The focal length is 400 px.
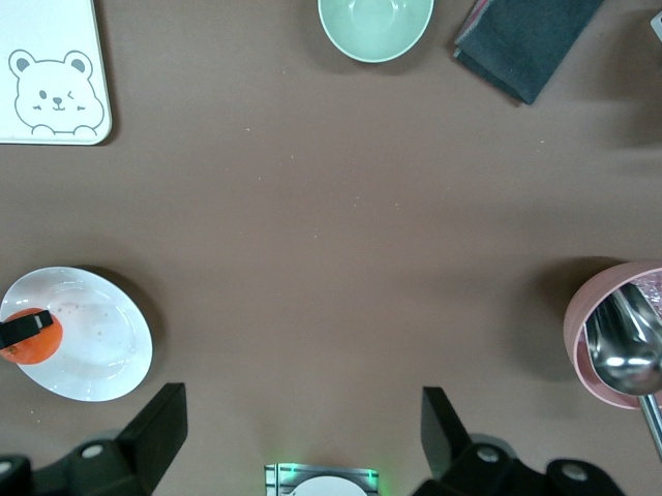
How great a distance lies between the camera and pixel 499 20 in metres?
0.441

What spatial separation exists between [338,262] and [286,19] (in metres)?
0.313

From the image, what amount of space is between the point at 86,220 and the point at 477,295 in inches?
22.25

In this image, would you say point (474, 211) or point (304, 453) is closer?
point (474, 211)

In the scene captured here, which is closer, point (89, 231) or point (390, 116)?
point (390, 116)

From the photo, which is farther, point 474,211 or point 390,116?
point 474,211

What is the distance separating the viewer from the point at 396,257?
1.831ft

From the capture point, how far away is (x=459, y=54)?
0.463 metres

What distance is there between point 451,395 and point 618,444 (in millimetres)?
290

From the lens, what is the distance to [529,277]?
0.559 meters

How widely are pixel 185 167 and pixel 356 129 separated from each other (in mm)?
231

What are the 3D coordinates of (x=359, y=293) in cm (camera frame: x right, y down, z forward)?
(3.7, 6.4, 57.8)

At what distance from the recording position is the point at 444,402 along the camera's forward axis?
13.4cm

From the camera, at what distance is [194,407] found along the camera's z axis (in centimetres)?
65.9

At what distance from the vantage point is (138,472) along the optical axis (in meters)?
0.113

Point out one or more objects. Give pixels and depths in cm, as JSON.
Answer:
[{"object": "orange", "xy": [32, 342], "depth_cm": 53.3}]

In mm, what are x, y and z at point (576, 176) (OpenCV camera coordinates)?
(313, -95, 512)

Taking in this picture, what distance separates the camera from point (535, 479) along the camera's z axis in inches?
4.01
